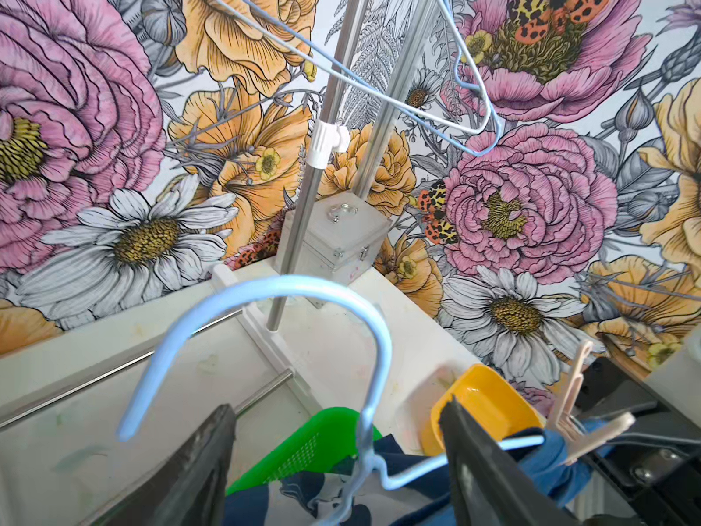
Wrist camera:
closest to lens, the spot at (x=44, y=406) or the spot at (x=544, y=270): The spot at (x=44, y=406)
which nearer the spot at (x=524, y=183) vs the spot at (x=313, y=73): The spot at (x=313, y=73)
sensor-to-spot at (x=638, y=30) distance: 48 cm
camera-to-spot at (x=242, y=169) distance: 56 cm
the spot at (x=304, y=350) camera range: 61 cm
